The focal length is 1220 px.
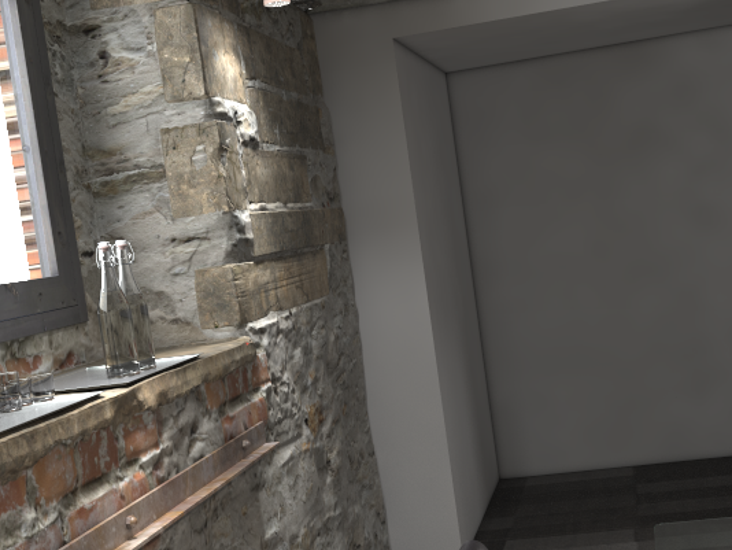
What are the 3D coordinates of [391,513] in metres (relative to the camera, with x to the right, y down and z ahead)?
(0.10, 0.92, 4.70)

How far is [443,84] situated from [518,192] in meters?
0.63

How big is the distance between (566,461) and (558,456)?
0.05 metres

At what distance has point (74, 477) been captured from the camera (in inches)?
89.0

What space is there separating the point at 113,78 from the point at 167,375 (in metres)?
1.02

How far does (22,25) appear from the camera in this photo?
312cm

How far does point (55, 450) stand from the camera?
2.19 metres

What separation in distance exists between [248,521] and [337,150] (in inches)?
72.4

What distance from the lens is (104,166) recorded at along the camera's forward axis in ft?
11.1

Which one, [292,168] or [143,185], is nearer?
[143,185]

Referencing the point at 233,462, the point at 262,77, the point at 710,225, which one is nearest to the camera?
the point at 233,462

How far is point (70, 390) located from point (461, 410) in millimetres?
2718

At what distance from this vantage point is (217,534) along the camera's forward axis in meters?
2.98

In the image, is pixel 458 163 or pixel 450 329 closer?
pixel 450 329

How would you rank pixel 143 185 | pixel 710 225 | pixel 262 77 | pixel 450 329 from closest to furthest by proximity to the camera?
pixel 143 185, pixel 262 77, pixel 450 329, pixel 710 225

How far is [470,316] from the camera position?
5713 mm

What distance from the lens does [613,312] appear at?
19.1 feet

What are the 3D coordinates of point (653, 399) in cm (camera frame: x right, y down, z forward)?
(139, 60, 580)

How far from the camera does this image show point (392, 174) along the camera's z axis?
4.60m

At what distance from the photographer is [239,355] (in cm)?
320

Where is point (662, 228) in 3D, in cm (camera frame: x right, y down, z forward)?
(142, -22, 573)

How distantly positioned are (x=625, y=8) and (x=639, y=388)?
1.98 meters
